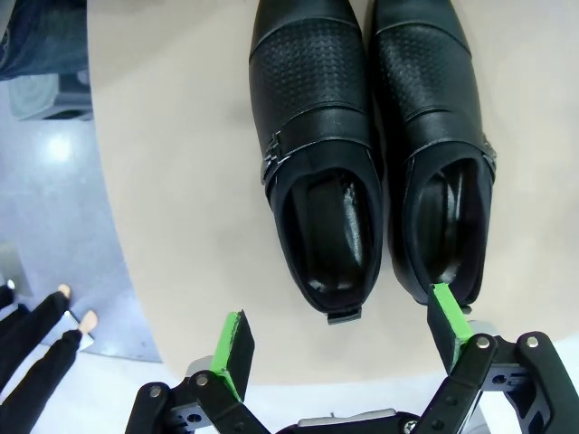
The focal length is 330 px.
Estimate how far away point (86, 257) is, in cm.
142.7
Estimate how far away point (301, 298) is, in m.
0.322
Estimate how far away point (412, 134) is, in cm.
18.9
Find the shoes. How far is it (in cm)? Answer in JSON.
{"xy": [317, 136], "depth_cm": 17.9}
